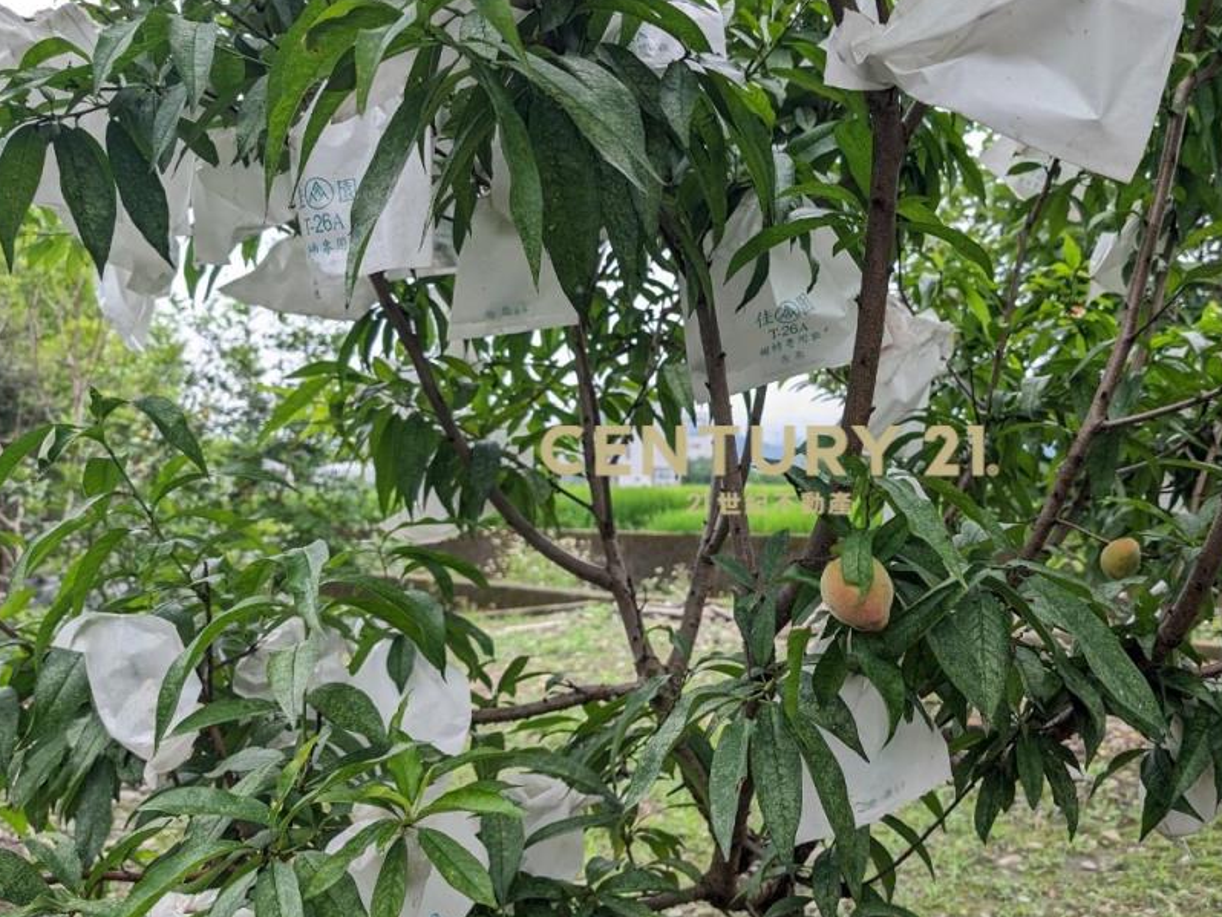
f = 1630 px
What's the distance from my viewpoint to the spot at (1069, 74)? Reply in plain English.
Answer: 124 cm, roughly.
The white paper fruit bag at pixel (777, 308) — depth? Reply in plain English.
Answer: The white paper fruit bag at pixel (777, 308) sits about 167 cm away.
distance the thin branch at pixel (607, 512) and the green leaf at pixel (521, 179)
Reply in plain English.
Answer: Just about 94 cm.
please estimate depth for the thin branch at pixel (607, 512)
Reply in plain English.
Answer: It's roughly 206 cm from the lens.
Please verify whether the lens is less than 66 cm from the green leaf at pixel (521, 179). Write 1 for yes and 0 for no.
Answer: 0
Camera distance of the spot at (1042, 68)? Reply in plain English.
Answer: Approximately 125 cm.
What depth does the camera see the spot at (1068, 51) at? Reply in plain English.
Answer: Roughly 124 cm.
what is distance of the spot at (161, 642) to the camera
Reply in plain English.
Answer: About 163 cm.
